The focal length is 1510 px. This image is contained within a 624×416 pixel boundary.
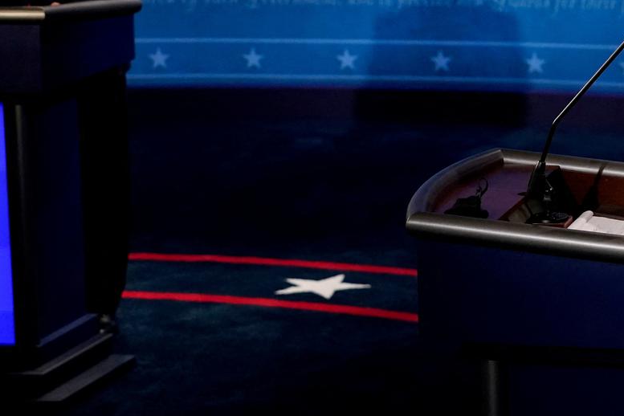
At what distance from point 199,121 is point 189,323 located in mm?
3560

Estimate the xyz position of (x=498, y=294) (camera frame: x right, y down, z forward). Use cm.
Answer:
(29, 13, 234)

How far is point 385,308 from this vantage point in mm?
4845

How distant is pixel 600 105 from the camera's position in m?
7.65

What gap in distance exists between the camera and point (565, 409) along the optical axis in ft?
7.90

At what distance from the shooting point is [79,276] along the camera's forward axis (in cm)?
432

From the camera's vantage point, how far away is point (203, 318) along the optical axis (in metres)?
4.81

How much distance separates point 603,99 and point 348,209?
2.05 meters

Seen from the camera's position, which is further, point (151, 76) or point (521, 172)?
point (151, 76)

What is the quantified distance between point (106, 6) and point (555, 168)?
68.8 inches

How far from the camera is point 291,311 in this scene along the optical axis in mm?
4858

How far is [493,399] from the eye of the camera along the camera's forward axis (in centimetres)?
245

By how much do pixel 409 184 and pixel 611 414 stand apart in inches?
166

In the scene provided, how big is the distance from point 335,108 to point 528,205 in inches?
221

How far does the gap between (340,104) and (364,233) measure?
7.90ft

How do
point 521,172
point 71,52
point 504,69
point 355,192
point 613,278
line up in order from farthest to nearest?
point 504,69 → point 355,192 → point 71,52 → point 521,172 → point 613,278

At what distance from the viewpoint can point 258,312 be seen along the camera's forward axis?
191 inches

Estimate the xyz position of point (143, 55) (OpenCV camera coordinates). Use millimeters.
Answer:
(-931, -847, 8397)

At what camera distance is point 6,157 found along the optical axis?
3979mm

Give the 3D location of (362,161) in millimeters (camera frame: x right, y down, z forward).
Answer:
(238, -221, 7098)

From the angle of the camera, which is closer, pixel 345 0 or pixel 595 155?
pixel 595 155

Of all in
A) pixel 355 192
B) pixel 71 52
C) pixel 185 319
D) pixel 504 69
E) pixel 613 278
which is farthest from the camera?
pixel 504 69

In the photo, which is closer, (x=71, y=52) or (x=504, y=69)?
(x=71, y=52)
